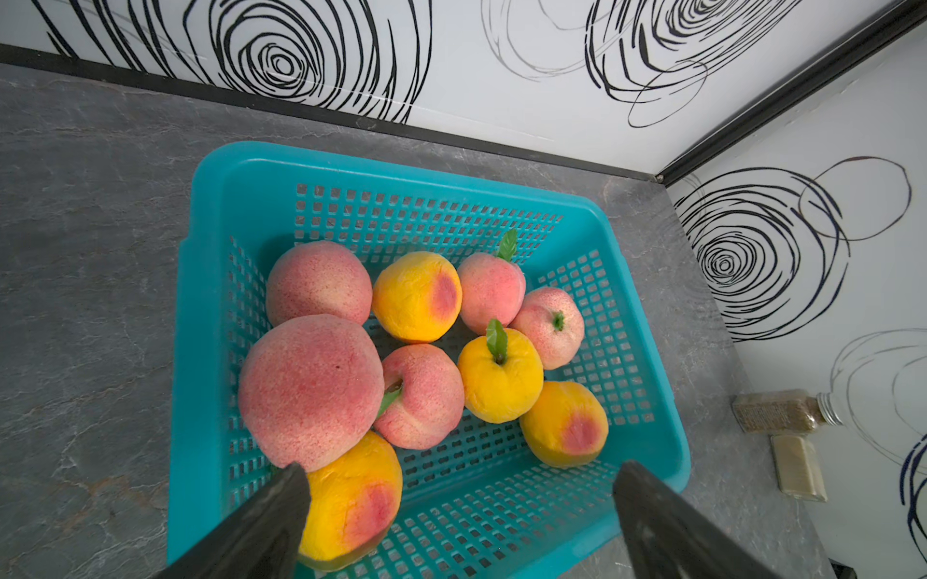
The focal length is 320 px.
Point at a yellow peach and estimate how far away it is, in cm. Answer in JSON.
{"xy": [565, 425], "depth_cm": 27.9}
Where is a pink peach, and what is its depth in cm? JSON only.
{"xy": [310, 380], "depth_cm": 15.5}
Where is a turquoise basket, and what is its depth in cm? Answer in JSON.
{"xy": [497, 515], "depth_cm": 23.8}
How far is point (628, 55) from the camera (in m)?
0.438
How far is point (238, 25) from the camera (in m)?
0.291
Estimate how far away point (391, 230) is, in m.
0.275
